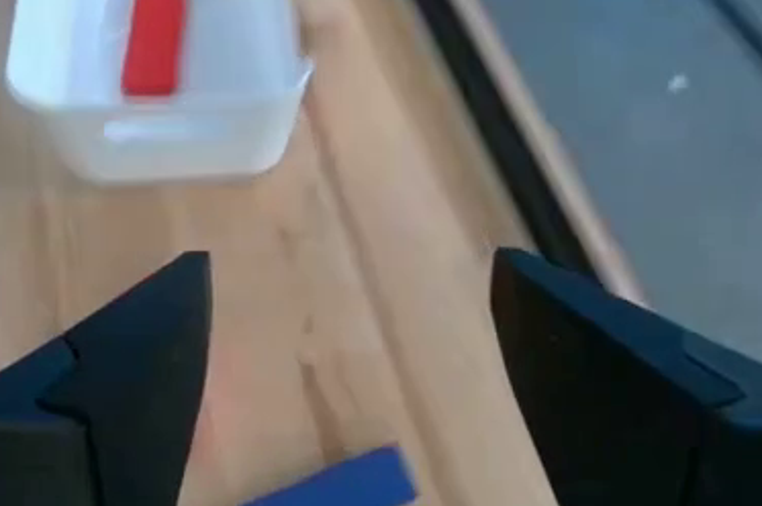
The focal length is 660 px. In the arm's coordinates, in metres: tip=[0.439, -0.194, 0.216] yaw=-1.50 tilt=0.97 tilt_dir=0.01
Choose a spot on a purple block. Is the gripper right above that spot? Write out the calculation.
Purple block: at (325, 490)
Going straight down, the gripper lands at: (282, 483)
Error right in the image ≈ 0.018 m
Error up in the image ≈ -0.002 m
Image right, in the arm's axes = (cos(yaw), sin(yaw)) = (cos(-1.50), sin(-1.50)) = (0.071, -0.997)
Image up, in the arm's axes = (-sin(yaw), cos(yaw)) = (0.997, 0.071)
Move = error right × image right + error up × image up = 0.018 × (0.071, -0.997) + (-0.002) × (0.997, 0.071) = (-0.001, -0.018) m
New position = tip + move = (0.439, -0.194) + (-0.001, -0.018) = (0.438, -0.212) m
Distance to move = √((-0.001)² + (-0.018)²) = 0.018 m
Lined up (within 0.02 m)? 0.018 < 0.02, so yes
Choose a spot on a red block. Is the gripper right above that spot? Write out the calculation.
Red block: at (158, 29)
Going straight down, the gripper lands at: (282, 483)
Error right in the image ≈ -0.079 m
Error up in the image ≈ 0.246 m
Image right, in the arm's axes = (cos(yaw), sin(yaw)) = (cos(-1.50), sin(-1.50)) = (0.071, -0.997)
Image up, in the arm's axes = (-sin(yaw), cos(yaw)) = (0.997, 0.071)
Move = error right × image right + error up × image up = -0.079 × (0.071, -0.997) + 0.246 × (0.997, 0.071) = (0.240, 0.096) m
New position = tip + move = (0.439, -0.194) + (0.240, 0.096) = (0.679, -0.098) m
Distance to move = √(0.240² + 0.096²) = 0.258 m
Lined up (within 0.02 m)? 0.258 ≥ 0.02, so no
